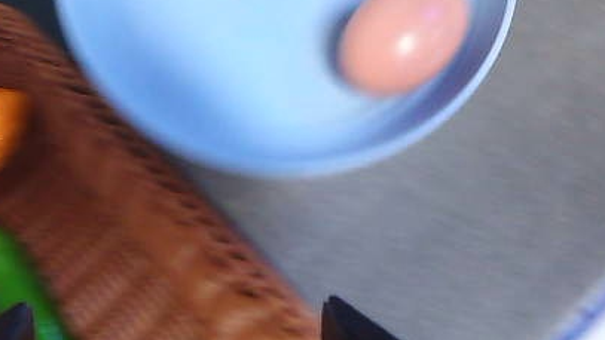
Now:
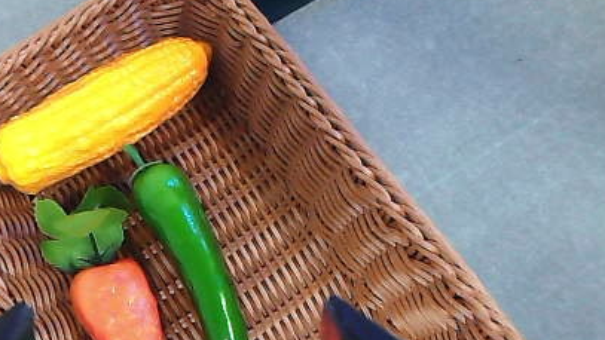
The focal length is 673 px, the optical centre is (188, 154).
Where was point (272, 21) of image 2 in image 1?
hidden
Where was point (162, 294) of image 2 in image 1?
out of view
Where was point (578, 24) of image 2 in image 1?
hidden
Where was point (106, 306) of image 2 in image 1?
out of view
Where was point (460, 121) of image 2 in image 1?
hidden
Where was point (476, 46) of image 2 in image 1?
hidden
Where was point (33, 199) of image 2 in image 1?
out of view
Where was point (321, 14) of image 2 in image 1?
hidden
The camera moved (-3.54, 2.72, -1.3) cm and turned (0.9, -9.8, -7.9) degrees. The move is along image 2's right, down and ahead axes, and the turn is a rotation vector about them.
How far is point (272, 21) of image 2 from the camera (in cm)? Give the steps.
In image 1: hidden, so can't triangulate
Depth: about 42.4 cm
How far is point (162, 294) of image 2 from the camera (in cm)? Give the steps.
In image 1: out of view, so can't triangulate
Depth: about 37.0 cm
